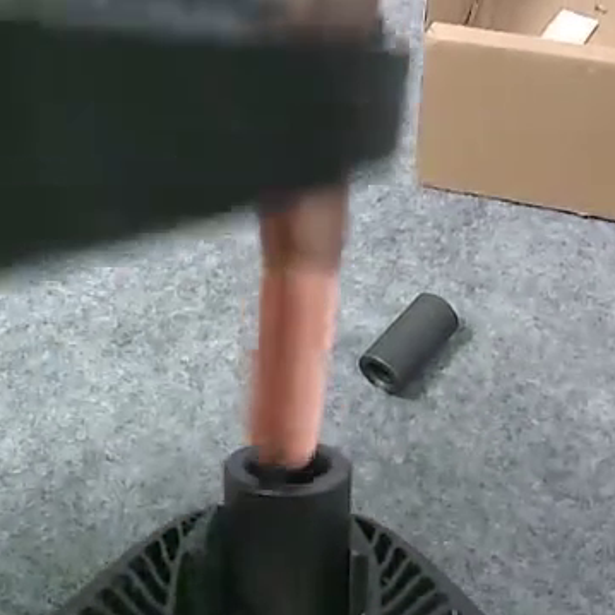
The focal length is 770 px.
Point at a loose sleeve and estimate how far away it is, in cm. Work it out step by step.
Location: (411, 341)
Edges: (375, 387), (449, 303)
Size in pixels = √((449 - 375)² + (387 - 303)²) = 112 px
Real size ≈ 3.8 cm
Distance = focal length × real size / size in pixels = 770 × 3.8 / 112 = 26.1 cm
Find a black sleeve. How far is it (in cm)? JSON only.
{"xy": [283, 593], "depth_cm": 11.0}
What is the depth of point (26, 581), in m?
0.23
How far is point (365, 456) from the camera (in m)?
0.25
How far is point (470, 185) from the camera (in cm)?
30.4
